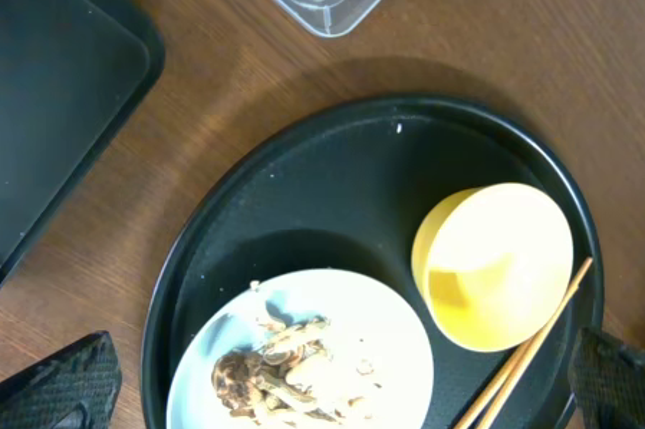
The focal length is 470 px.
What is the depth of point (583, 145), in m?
0.40
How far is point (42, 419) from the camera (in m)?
0.07
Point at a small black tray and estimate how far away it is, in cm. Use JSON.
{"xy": [323, 201], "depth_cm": 32.3}
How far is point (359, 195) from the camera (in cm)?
33.1
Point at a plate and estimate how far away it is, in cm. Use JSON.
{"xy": [329, 294], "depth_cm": 32.9}
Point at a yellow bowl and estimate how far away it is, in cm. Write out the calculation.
Position in the image: (493, 251)
Endpoints: (492, 185), (492, 350)
Size in the image = 350 − 185 = 165 px
Physical size ≈ 12.4 cm
Distance = focal length × physical size ÷ size in the image = 470 × 12.4 ÷ 165 = 35.3 cm
